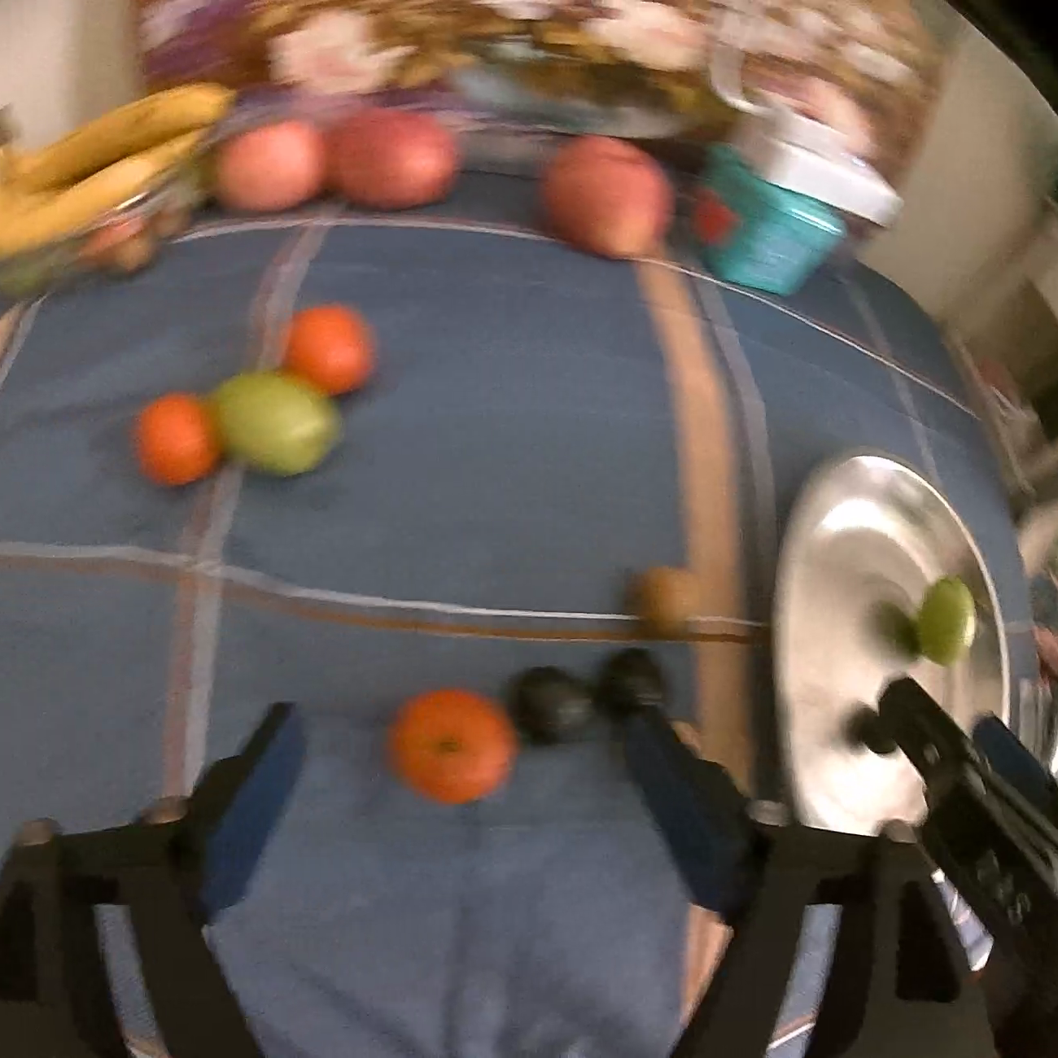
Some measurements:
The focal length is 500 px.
Q1. Compared with the green fruit seen at (279, 424), is the orange seen at (451, 740) down or up in the picture?
(A) down (B) up
A1. (A) down

Q2. The orange seen at (451, 740) won't move. To reach it, does the steel plate seen at (871, 534) go up or down in the image?
(A) up (B) down
A2. (B) down

Q3. Would the robot find the orange seen at (451, 740) narrow enough for its fingers, which open to 1.7 centimetres?
(A) No (B) Yes
A3. (A) No

Q4. Toward which side of the image, left or right, must the green fruit seen at (279, 424) move to be horizontally centred?
(A) right (B) left
A4. (A) right

Q5. Which horizontal direction does the green fruit seen at (279, 424) take toward the orange seen at (451, 740) in this image, right or left?
(A) right (B) left
A5. (A) right

